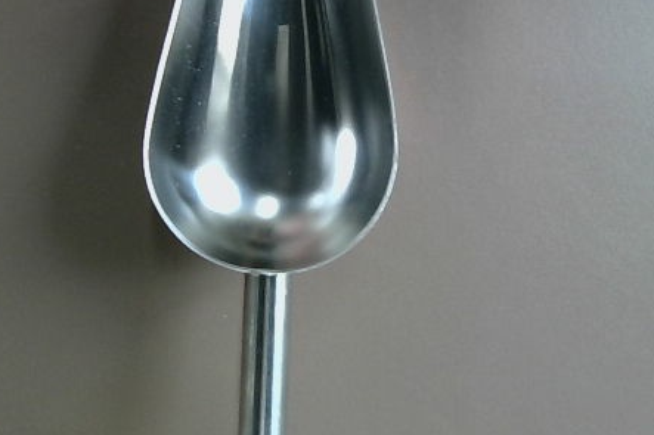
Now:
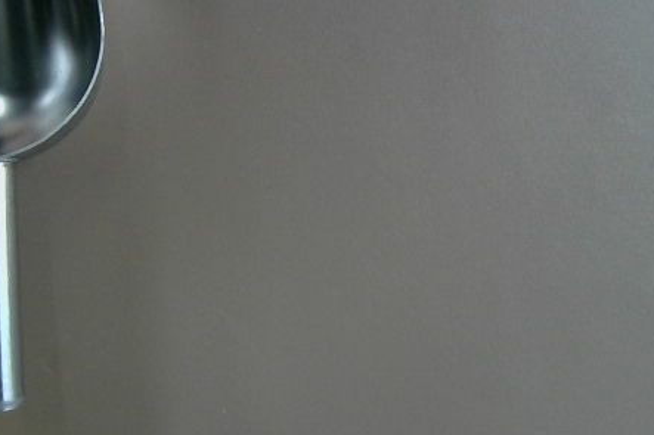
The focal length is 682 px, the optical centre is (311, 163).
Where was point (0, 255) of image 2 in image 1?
[279, 367]
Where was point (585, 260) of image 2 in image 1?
out of view
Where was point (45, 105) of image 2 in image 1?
[316, 212]
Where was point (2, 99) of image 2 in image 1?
[274, 202]
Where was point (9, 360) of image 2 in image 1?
out of view
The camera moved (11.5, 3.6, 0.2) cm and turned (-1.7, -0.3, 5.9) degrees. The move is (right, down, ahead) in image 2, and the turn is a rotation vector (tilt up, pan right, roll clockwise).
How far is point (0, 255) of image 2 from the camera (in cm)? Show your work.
In image 1: (279, 367)
Lens distortion: small
With the camera's turn undone = (279, 367) rotated by (1.7, 0.3, -5.9) degrees = (303, 347)
Shift in x = 303 − 0 = 303 px
Pixels from centre = 303 − 311 = -8 px
Depth = (focal length × move right − pixels from centre × move ahead) / shift = (682 × 11.5 − (-8) × 0.2) / 303 = (7843 − (-1.6)) / 303 = 7844.6 / 303 = 25.9 cm
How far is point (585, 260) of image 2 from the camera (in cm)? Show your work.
In image 1: out of view, so can't triangulate
Depth ≈ 32.7 cm
